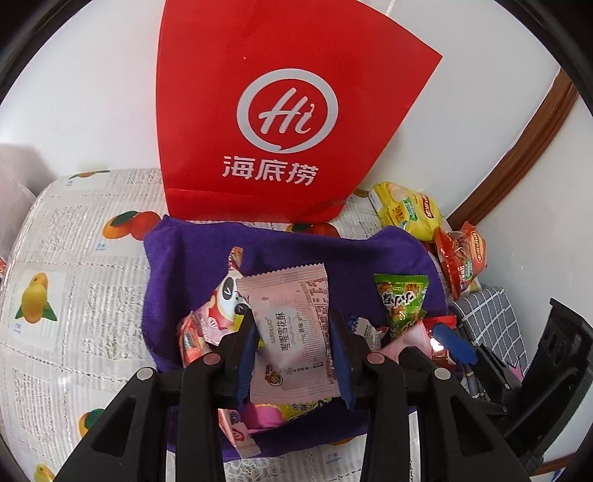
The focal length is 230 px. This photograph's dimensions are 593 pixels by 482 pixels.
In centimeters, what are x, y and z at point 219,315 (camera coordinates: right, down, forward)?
(-5.4, 4.2, 15.7)

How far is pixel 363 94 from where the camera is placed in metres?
0.149

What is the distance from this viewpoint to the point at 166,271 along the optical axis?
18.1 cm

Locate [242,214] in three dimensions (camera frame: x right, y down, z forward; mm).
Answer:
(-61, -51, 266)

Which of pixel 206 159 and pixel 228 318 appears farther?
pixel 206 159

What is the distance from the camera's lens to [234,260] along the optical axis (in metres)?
0.178

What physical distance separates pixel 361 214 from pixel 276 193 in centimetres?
18.6

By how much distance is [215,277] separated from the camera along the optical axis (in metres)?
0.219

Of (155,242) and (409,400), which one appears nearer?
(409,400)

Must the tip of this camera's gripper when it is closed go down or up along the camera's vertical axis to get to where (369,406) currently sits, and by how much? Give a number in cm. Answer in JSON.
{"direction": "down", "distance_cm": 1.8}

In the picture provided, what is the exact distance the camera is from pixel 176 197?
0.733 ft

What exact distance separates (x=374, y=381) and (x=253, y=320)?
0.205 feet

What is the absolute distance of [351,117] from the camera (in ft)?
0.558

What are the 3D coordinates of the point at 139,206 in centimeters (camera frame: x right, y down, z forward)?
(-20.4, -6.7, 24.7)

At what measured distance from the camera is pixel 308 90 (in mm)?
143

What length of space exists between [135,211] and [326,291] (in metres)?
0.263

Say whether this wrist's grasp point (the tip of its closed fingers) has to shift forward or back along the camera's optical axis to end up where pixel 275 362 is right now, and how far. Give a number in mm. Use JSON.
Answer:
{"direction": "back", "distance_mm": 27}

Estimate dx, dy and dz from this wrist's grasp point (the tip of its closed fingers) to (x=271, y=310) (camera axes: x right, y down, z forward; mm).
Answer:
(-11, -9, -19)

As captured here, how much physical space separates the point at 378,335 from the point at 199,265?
186mm

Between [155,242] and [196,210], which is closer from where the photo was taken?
[155,242]

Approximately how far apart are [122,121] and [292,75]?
0.834ft

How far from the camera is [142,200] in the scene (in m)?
0.253

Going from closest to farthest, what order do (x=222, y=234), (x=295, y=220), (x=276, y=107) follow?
(x=276, y=107) < (x=222, y=234) < (x=295, y=220)

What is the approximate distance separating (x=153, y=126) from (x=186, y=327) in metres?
0.269

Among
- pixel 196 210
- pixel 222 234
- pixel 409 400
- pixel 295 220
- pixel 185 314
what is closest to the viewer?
pixel 409 400

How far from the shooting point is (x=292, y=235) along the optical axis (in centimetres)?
24.7

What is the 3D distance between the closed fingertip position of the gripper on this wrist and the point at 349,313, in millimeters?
137
